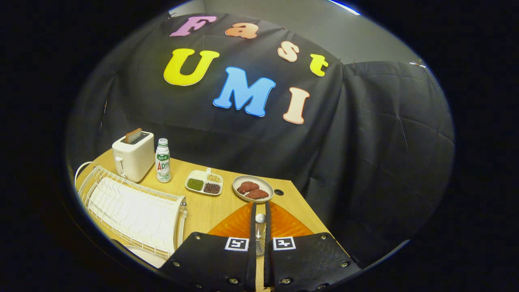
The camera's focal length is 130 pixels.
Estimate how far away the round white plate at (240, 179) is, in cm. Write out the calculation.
Actual size ≈ 19.5 cm
Opposite edges: (232, 184), (273, 194)
Apparent size = √((273 − 232)² + (194 − 184)²) = 42 px
Depth = focal length × actual size ÷ apparent size = 130 × 19.5 ÷ 42 = 60.4 cm
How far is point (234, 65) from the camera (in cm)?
64.3
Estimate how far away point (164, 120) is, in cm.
61.2
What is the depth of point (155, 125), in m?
0.596
